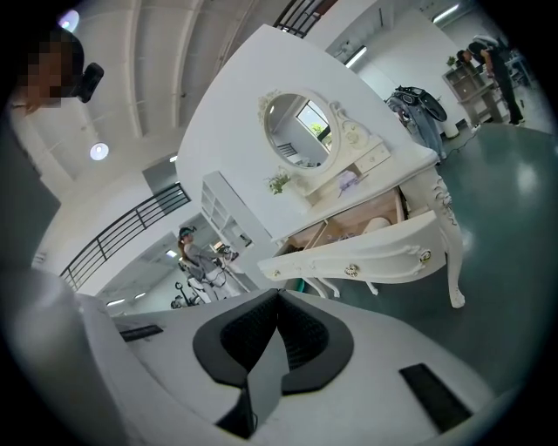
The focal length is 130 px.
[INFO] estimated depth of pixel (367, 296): 797mm
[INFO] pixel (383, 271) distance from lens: 228mm
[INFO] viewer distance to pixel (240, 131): 1086mm
